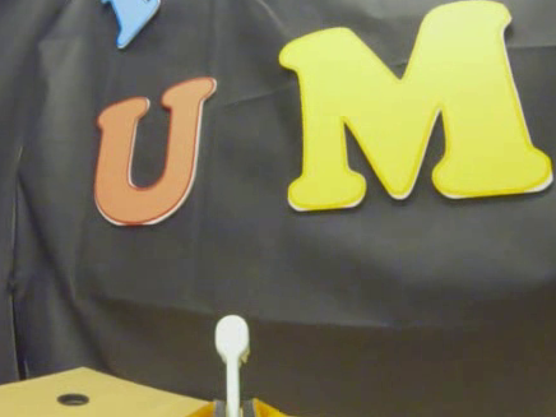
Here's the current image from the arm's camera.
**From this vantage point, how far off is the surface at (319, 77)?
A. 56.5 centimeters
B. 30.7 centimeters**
A

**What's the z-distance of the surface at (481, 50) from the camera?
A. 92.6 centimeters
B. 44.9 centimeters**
B

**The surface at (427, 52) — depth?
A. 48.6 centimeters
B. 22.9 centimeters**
A

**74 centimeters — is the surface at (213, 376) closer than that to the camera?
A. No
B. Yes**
B

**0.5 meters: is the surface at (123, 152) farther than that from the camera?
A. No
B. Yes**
B

